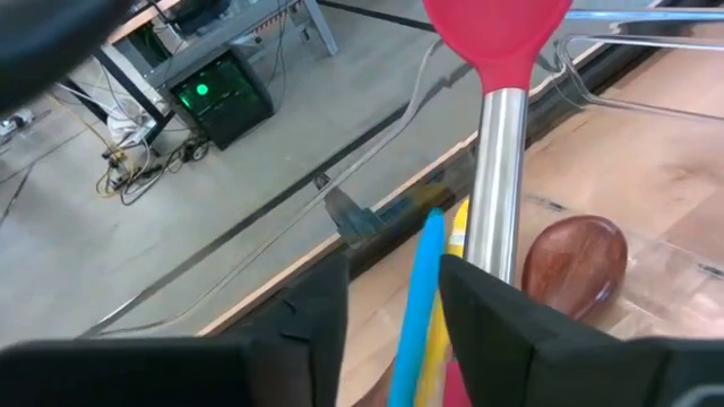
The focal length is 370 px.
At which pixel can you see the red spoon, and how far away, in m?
(496, 78), 0.148 m

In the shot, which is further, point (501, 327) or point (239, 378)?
point (501, 327)

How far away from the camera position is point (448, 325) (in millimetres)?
97

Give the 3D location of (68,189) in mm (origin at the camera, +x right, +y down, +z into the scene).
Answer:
(-2712, -163, 3320)

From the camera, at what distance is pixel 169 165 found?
274.5 centimetres

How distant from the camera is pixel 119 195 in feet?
9.231

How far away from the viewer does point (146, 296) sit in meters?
1.829

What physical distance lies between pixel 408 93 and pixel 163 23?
73.69 inches

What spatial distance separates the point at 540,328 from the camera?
0.063 meters

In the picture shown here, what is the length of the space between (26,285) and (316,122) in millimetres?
2232

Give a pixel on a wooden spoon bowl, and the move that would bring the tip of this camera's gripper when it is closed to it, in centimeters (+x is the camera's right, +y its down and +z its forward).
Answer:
[575,260], offset (9.0, 0.6, 6.4)

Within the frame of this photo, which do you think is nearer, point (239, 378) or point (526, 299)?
point (239, 378)

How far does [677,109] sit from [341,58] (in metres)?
2.798

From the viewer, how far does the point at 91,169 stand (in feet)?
11.269

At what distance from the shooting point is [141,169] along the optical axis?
291.5cm

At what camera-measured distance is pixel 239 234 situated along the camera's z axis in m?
1.854

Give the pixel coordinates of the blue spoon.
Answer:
[419, 305]

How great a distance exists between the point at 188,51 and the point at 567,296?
2839mm

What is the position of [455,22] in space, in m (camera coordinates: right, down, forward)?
(0.040, -0.081, 0.159)

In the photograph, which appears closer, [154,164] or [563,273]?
[563,273]
